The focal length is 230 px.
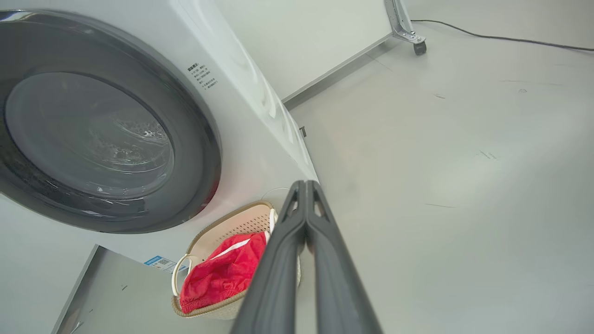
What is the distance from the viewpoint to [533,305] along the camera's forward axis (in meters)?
0.30

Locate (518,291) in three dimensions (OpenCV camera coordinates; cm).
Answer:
(33.0, 18.4, 31.7)

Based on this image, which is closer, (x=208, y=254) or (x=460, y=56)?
(x=208, y=254)

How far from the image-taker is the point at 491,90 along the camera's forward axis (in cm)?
58.3

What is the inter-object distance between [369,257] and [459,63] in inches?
26.94

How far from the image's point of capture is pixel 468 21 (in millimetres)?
807

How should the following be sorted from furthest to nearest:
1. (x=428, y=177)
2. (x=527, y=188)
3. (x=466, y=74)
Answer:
1. (x=466, y=74)
2. (x=428, y=177)
3. (x=527, y=188)

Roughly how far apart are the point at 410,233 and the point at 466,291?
132mm

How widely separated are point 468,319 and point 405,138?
0.44 m

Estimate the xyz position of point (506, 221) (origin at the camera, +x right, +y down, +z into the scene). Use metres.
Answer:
(0.369, 0.094, 0.383)

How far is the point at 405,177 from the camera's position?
1.825ft

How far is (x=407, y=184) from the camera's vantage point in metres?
0.54

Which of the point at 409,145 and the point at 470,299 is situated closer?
the point at 470,299

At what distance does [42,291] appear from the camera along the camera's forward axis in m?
0.76

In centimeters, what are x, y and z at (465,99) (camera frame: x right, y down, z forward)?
(46.8, -18.7, 61.1)

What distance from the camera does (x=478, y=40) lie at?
722 millimetres

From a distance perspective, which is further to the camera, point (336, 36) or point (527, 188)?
point (336, 36)

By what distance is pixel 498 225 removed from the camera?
38.5 cm

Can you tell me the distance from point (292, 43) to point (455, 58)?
0.57m

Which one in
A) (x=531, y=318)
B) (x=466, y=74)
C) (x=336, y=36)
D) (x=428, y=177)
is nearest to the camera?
(x=531, y=318)

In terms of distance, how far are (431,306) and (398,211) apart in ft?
0.63

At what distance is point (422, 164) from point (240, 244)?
47.4 cm

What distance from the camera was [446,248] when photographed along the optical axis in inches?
16.11
